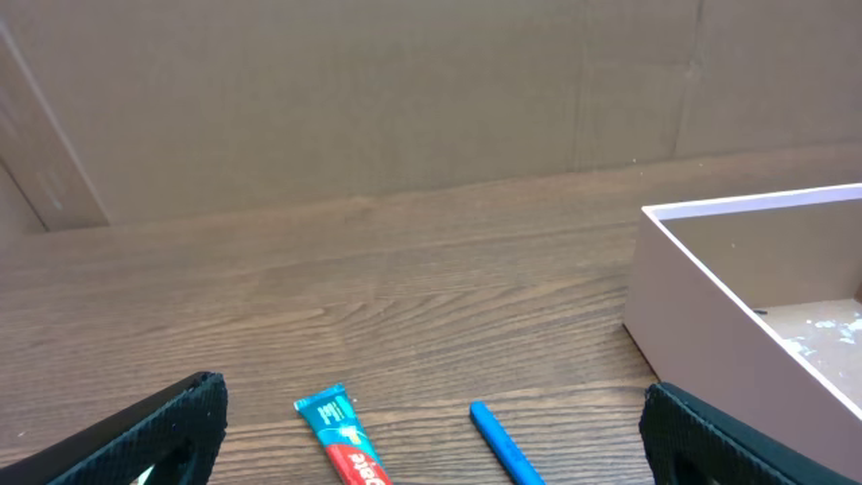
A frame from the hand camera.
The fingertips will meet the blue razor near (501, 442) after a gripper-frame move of 1.6 inches right, 5.6 inches down and 4.2 inches forward.
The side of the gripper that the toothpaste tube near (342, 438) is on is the left.
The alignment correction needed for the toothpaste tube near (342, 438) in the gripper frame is 2.1 inches left and 5.8 inches down.
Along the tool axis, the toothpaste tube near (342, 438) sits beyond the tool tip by 4.4 inches.
